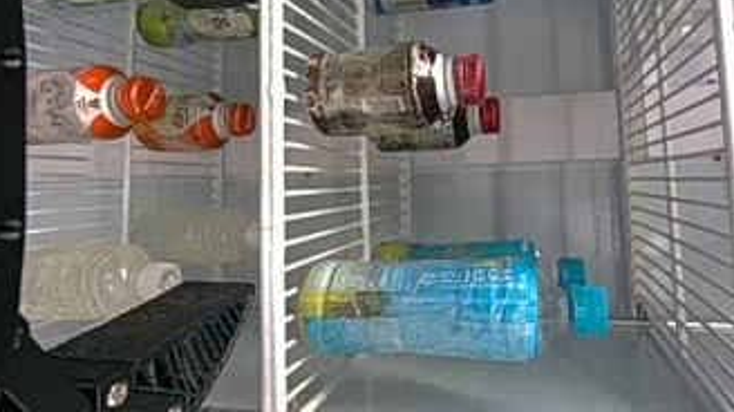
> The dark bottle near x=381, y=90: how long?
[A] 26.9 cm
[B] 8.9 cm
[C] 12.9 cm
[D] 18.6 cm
C
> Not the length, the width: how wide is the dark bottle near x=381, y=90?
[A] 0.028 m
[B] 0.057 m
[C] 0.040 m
B
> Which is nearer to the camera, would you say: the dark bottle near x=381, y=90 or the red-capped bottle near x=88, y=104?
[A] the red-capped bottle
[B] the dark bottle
B
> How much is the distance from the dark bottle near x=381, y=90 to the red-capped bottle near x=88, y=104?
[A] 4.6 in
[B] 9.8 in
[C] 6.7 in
B
